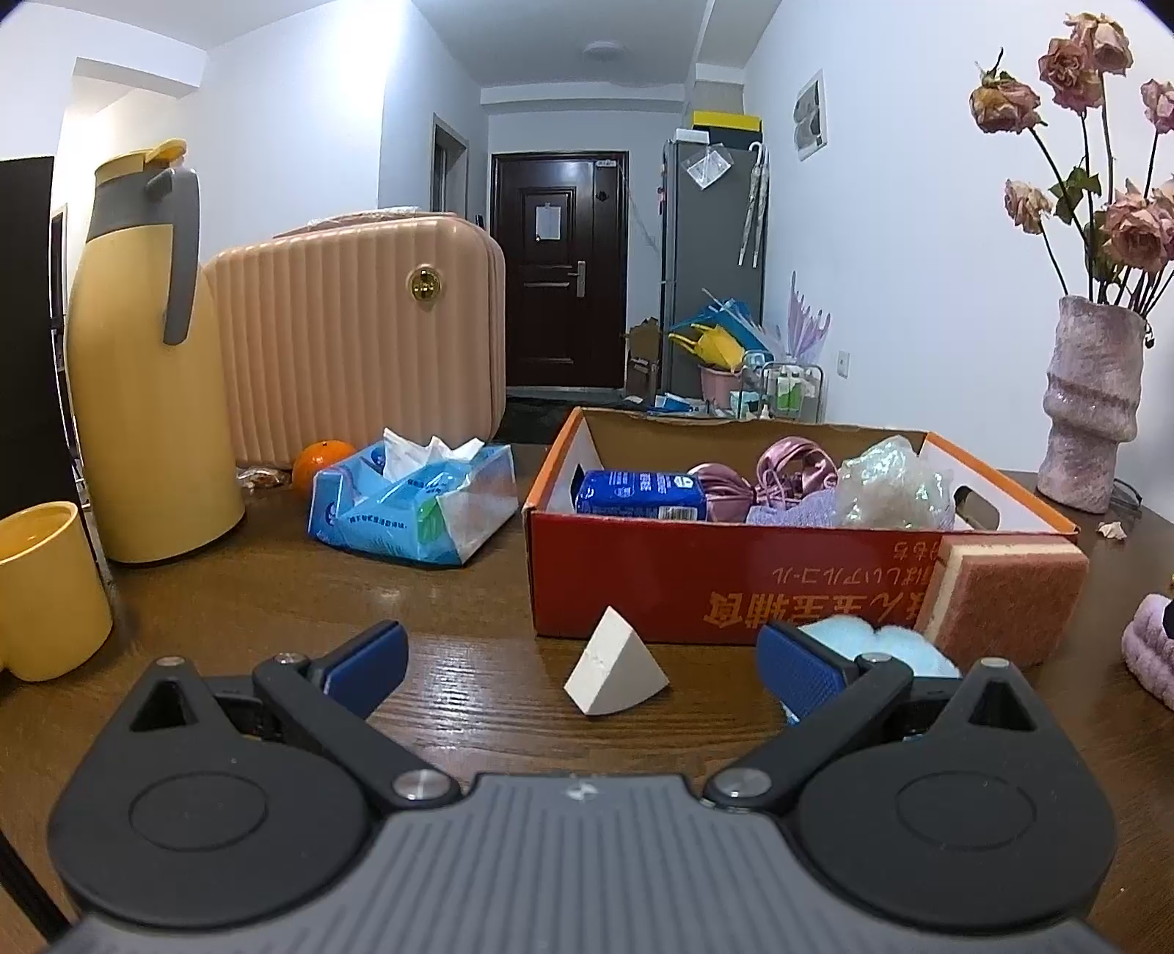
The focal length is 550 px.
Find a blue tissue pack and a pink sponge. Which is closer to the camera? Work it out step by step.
Blue tissue pack: pixel (639, 492), depth: about 30.9 cm
Pink sponge: pixel (1006, 599), depth: about 20.6 cm
Comparison: 20.6 < 30.9
Closer: pink sponge
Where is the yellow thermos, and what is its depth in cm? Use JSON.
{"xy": [147, 368], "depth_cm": 27.7}
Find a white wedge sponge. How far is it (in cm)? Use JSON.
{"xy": [613, 665], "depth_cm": 21.4}
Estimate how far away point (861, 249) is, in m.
1.494
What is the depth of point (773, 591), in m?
0.251
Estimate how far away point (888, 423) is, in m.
1.382
